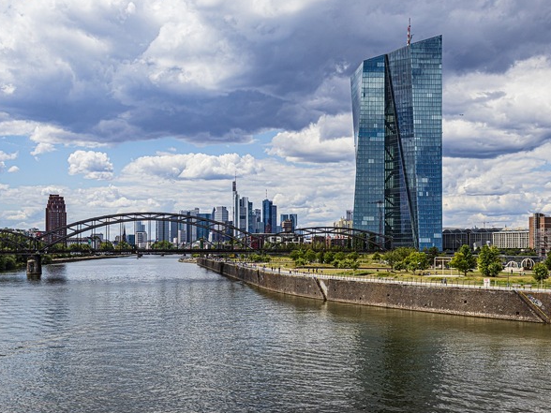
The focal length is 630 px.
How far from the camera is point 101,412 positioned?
33084 mm

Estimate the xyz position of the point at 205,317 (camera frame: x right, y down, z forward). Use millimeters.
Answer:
(-7554, 12068, 67774)

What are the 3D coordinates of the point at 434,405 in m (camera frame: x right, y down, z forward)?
(8.71, 10.95, 34.55)

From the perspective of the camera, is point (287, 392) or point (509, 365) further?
point (509, 365)

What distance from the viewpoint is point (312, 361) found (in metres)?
44.6

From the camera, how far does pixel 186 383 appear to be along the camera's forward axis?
128 ft

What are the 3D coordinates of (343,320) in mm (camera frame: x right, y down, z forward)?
(7065, 11903, 65385)

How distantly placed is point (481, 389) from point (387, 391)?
5618 mm

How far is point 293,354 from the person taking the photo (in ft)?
154

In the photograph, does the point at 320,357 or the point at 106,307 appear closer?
the point at 320,357

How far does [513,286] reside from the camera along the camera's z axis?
69.5m

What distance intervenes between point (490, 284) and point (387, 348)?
28.4 m

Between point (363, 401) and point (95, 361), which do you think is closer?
point (363, 401)

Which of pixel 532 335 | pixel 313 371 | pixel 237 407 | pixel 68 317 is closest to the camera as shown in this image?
pixel 237 407

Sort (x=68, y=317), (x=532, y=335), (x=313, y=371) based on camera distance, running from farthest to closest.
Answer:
(x=68, y=317) > (x=532, y=335) > (x=313, y=371)

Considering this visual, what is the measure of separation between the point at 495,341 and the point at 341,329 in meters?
13.9

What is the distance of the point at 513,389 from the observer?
1481 inches

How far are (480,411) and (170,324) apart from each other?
3634 cm

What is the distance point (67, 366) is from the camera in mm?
42681

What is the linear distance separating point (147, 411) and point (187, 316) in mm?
36402

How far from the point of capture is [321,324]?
62542 mm

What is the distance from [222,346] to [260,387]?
12659mm

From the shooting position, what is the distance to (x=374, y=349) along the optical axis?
49.2 metres
